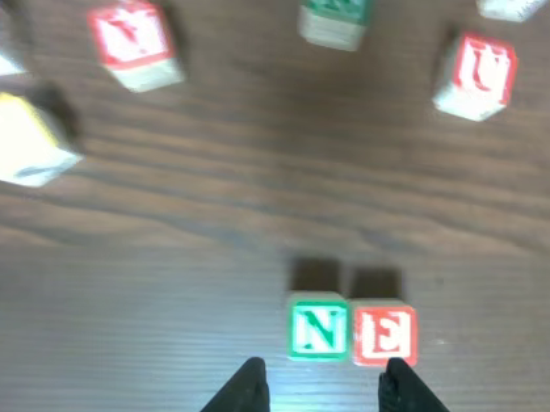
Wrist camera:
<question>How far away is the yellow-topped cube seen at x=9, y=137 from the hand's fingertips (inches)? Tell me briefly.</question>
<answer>Something like 7.6 in.</answer>
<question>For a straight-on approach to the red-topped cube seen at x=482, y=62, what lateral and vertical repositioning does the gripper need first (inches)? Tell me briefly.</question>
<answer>Approximately 3.3 in right and 2.1 in up.</answer>
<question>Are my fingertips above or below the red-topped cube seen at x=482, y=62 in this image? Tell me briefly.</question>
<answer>The fingertips appear below the red-topped cube seen at x=482, y=62 in the image.</answer>
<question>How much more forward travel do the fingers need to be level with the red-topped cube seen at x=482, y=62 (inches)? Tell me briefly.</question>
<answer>Still 6.6 in.</answer>
